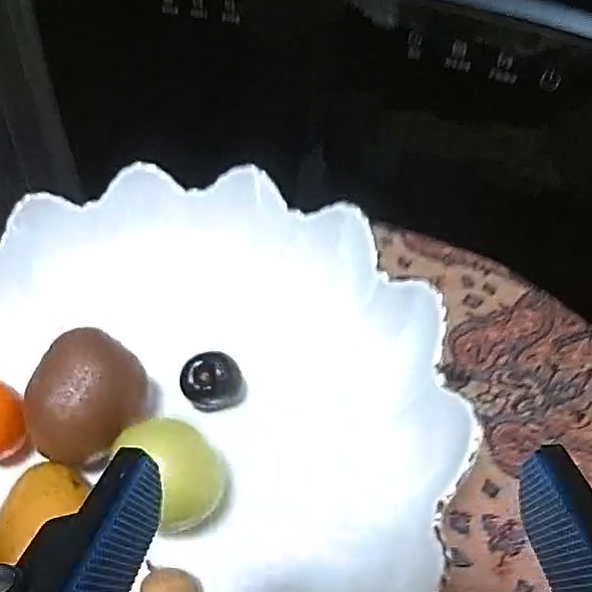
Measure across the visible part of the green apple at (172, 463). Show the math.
Physical size ~ 5.1 cm
Edges: (146, 419), (208, 523)
Size in the image = sqrt((208 - 146)**2 + (523 - 419)**2) = 121 px
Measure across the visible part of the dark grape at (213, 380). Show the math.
Physical size ~ 3.0 cm
Edges: (182, 391), (241, 371)
Size in the image = sqrt((241 - 182)**2 + (391 - 371)**2) = 62 px
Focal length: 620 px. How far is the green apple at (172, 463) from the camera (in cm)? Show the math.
Depth = focal length * physical size / size in the image = 620 * 5.1 / 121 = 26.1 cm
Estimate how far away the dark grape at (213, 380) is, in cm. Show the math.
Depth = focal length * physical size / size in the image = 620 * 3.0 / 62 = 30.0 cm
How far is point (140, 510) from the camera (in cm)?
10.3
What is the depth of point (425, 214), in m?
0.440
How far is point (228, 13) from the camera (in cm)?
39.5
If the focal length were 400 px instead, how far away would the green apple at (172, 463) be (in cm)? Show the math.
Depth = focal length * physical size / size in the image = 400 * 5.1 / 121 = 16.9 cm
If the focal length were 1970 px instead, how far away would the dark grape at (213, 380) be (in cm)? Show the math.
Depth = focal length * physical size / size in the image = 1970 * 3.0 / 62 = 95.3 cm
